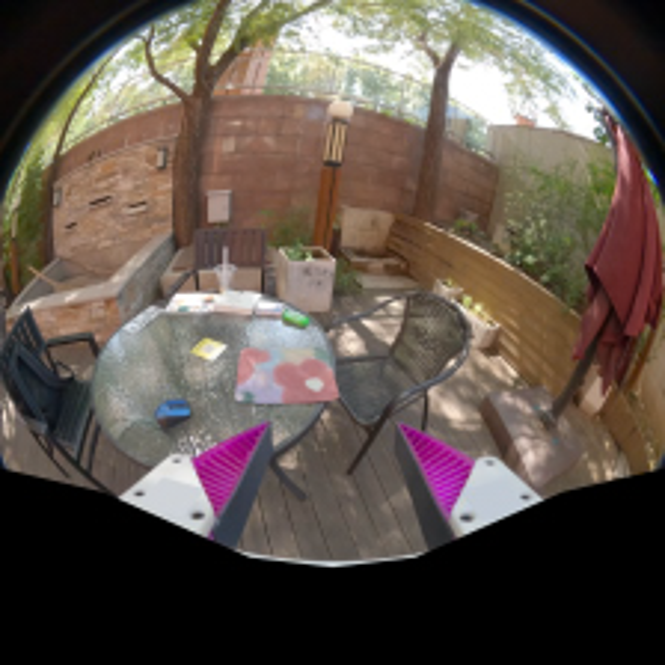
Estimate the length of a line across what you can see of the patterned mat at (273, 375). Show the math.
Actual size ~ 25.3 cm
Edge pixels: (238, 375), (333, 375)
Apparent size = 333 - 238 = 95 px
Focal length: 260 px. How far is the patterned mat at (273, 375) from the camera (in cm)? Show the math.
Depth = focal length * actual size / apparent size = 260 * 25.3 / 95 = 69.2 cm
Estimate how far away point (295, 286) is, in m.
2.170
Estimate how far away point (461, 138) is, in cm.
331.6
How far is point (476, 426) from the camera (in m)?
1.485
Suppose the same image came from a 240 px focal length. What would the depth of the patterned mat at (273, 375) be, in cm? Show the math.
Depth = focal length * actual size / apparent size = 240 * 25.3 / 95 = 63.9 cm
